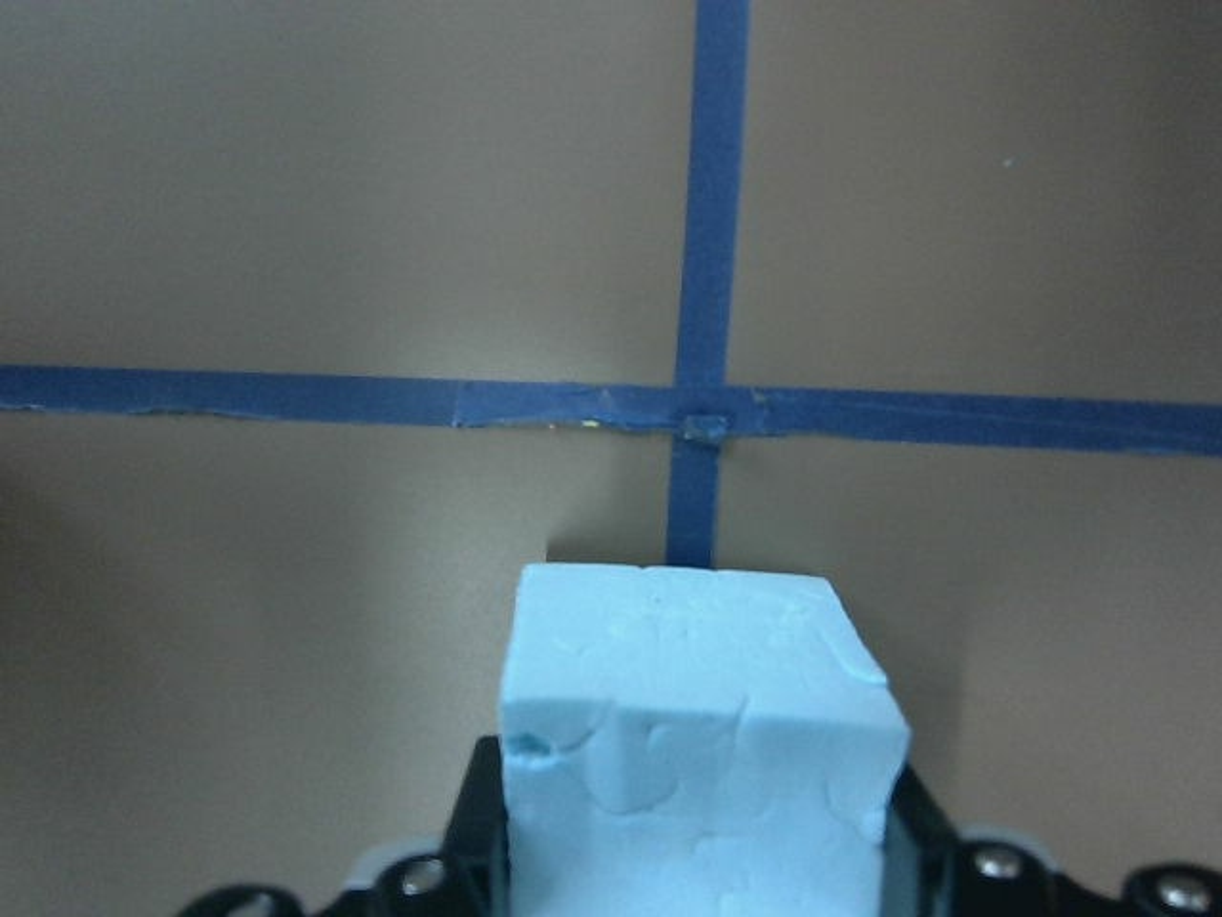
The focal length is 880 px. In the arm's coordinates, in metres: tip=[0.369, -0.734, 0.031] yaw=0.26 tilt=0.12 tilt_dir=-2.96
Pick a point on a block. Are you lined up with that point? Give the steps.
Block: at (707, 730)
Where the gripper would land: (682, 784)
Offset right in the image ≈ 0.006 m
Offset up in the image ≈ 0.022 m
Image right, in the arm's axes = (cos(yaw), sin(yaw)) = (cos(0.26), sin(0.26)) = (0.966, 0.257)
Image up, in the arm's axes = (-sin(yaw), cos(yaw)) = (-0.257, 0.966)
Move = offset right × image right + offset up × image up = 0.006 × (0.966, 0.257) + 0.022 × (-0.257, 0.966) = (0.000, 0.023) m
Goal = tip + move = (0.369, -0.734) + (0.000, 0.023) = (0.369, -0.711) m
Length of the move = √(0.000² + 0.023²) = 0.023 m
Lined up (within 0.02 m)? 0.023 ≥ 0.02, so no
